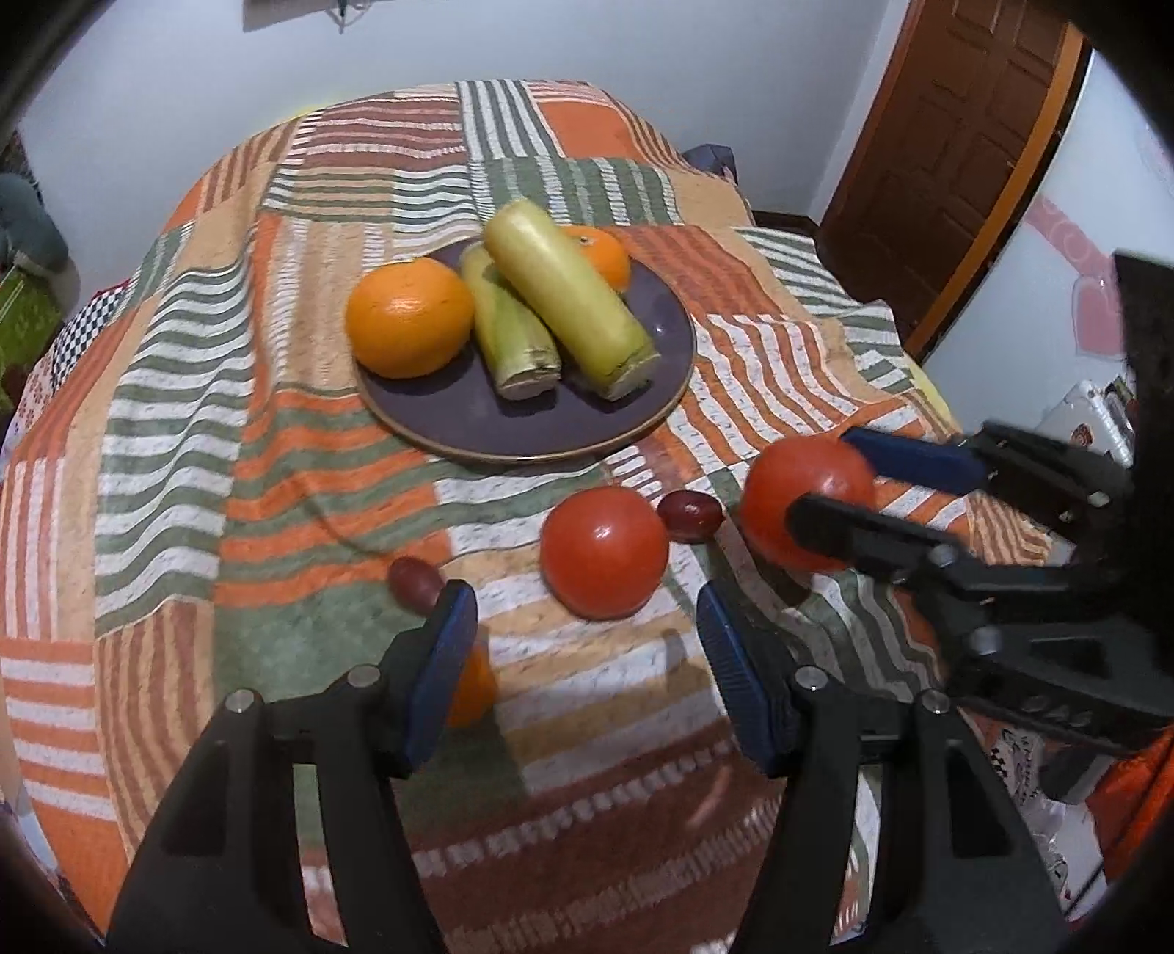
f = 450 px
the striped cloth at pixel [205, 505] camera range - 6.1 in
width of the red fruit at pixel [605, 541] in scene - 1.7 in
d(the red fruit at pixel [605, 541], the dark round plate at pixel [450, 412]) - 4.3 in
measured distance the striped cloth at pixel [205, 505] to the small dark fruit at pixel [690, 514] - 8.7 in
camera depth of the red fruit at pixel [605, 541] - 5.6 in
